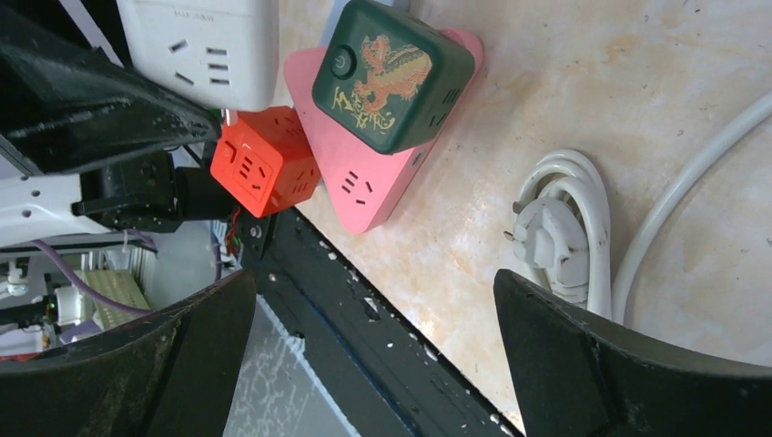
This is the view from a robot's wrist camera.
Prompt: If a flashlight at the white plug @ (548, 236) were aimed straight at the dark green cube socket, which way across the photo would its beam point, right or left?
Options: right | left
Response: left

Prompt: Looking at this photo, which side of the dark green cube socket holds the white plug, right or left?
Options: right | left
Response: right

